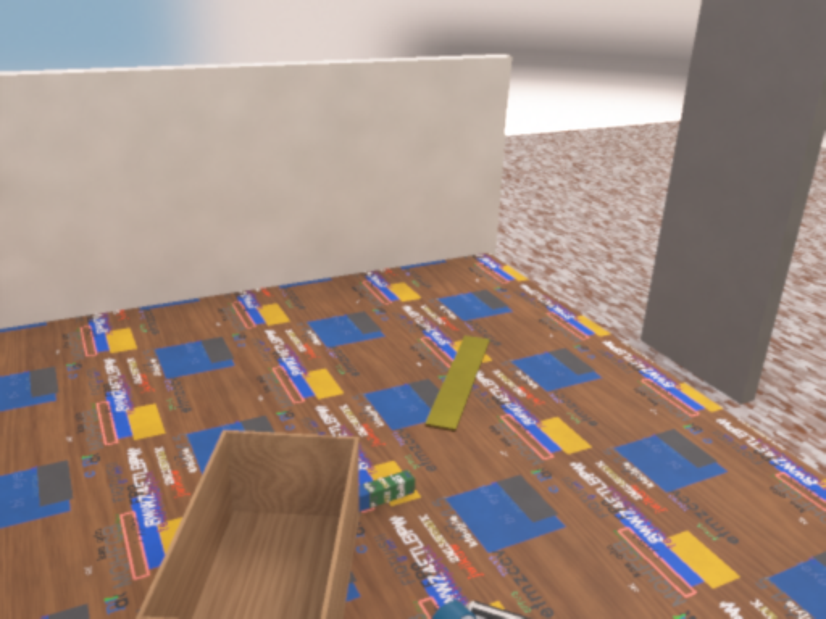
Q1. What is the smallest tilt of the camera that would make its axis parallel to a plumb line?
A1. 64°

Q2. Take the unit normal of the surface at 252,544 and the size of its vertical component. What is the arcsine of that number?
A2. 90°

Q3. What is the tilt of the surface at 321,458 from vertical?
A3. 0°

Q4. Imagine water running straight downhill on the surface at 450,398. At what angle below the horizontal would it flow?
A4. 0°

